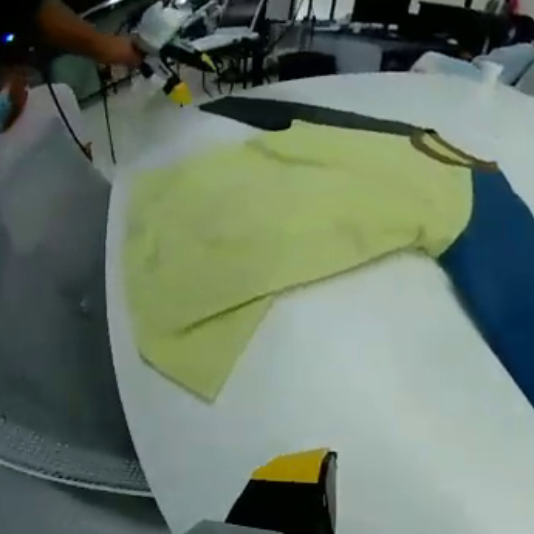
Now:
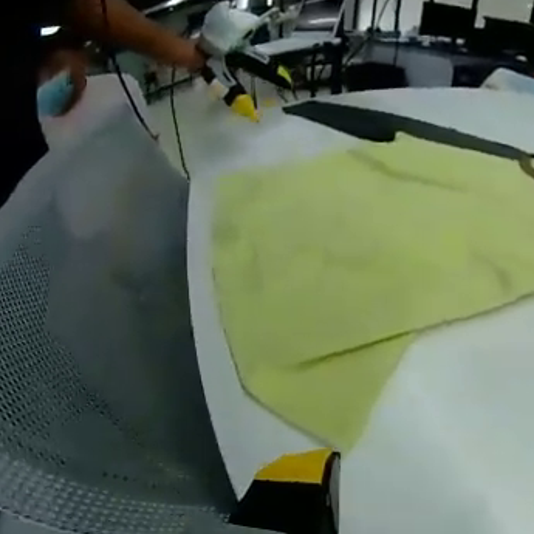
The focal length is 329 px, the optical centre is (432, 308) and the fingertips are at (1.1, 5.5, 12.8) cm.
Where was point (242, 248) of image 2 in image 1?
[148, 238]
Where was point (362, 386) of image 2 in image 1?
[229, 344]
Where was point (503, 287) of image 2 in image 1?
[358, 249]
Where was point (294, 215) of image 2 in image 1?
[192, 204]
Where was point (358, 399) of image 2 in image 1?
[225, 355]
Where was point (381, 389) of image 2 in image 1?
[245, 345]
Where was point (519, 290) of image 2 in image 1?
[374, 251]
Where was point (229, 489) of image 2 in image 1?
[131, 447]
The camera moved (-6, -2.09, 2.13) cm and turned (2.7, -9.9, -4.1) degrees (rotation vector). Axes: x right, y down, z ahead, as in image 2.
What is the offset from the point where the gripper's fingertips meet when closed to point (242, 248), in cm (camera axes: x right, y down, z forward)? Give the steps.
In image 1: (148, 238)
Lens distortion: too large to triangulate
Depth ≈ 24.1 cm
Right of the camera ≈ -16.1 cm
Down from the camera ≈ -5.1 cm
From the fingertips = (right, down, depth) - fingertips = (-16.1, -5.1, 24.1) - (1.1, 5.5, 12.8) = (-17.2, -10.6, 11.3) cm
Between the fingers? no
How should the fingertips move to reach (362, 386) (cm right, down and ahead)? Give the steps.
In image 1: (229, 344)
Lens distortion: too large to triangulate
Depth ≈ 17.7 cm
Right of the camera ≈ -3.9 cm
Down from the camera ≈ 4.4 cm
From the fingertips = (right, down, depth) - fingertips = (-3.9, 4.4, 17.7) - (1.1, 5.5, 12.8) = (-5.0, -1.1, 4.9) cm
Between the fingers? no
